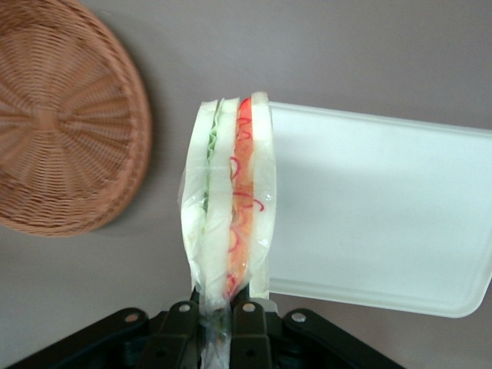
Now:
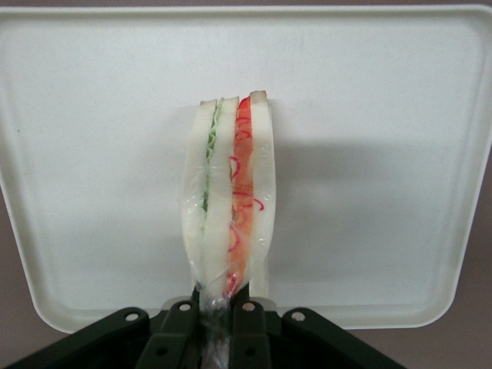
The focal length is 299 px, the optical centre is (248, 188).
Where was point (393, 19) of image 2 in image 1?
[475, 132]
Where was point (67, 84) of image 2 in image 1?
[281, 139]
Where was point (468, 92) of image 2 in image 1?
out of view
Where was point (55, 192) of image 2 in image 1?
hidden
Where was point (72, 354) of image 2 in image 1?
on the gripper
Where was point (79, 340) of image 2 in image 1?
on the gripper
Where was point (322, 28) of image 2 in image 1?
[433, 130]
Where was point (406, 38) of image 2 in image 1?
[480, 143]
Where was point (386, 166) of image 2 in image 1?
[454, 212]
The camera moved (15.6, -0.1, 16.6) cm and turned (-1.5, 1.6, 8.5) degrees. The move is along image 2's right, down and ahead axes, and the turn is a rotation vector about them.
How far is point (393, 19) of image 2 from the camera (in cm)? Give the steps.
In image 1: (475, 132)
Lens distortion: small
Without the rotation = (475, 132) rotated by (1.5, -1.6, -8.5) degrees = (452, 93)
Parallax in y = 93 - 19 = 74 px
Pixels from centre = 93 - 188 = -95 px
Depth = (focal length · move down - pixels from centre · move ahead) / parallax = (299 · (-0.1) - (-95) · 16.6) / 74 = (-29.9 - (-1577)) / 74 = 1547.1 / 74 = 20.9 cm
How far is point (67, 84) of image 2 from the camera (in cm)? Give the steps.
In image 1: (281, 139)
Lens distortion: small
Without the rotation = (281, 139) rotated by (1.5, -1.6, -8.5) degrees = (265, 127)
Parallax in x = 265 - 67 = 198 px
Pixels from centre = 265 - 248 = 17 px
Depth = (focal length · move right - pixels from centre · move ahead) / parallax = (299 · 15.6 - 17 · 16.6) / 198 = (4664.4 - 282.2) / 198 = 4382.2 / 198 = 22.1 cm
